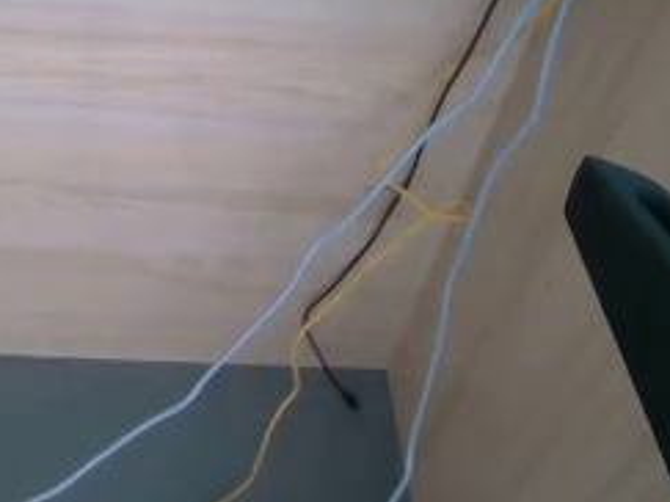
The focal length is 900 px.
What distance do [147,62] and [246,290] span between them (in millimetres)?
354

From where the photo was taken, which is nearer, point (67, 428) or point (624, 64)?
point (624, 64)

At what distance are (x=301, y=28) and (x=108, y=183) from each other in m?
0.271

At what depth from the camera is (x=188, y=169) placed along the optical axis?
98.7cm

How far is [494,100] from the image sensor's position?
3.156ft

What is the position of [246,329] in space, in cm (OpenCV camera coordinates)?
(-11.5, 10.3, 119.2)

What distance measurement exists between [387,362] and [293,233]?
279mm

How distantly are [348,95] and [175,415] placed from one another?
0.479 m

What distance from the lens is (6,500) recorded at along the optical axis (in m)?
1.063

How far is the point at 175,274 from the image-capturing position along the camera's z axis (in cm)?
110.5

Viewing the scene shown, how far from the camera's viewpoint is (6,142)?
0.926 metres

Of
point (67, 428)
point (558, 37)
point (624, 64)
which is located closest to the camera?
point (624, 64)

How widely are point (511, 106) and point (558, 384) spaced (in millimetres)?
270

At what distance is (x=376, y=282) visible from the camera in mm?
1152

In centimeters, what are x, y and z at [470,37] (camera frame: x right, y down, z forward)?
(12.2, -19.9, 91.3)

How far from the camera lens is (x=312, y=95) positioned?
0.940 metres

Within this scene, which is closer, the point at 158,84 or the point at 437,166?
the point at 158,84

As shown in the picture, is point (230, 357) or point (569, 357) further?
point (230, 357)

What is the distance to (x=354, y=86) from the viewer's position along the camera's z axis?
93.9 centimetres

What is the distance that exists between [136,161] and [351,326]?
38.1 cm

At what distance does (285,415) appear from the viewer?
120.9cm

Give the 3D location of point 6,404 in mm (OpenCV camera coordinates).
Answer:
(-412, 197, 1133)

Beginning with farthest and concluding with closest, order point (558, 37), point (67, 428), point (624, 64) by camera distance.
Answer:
point (67, 428) → point (558, 37) → point (624, 64)
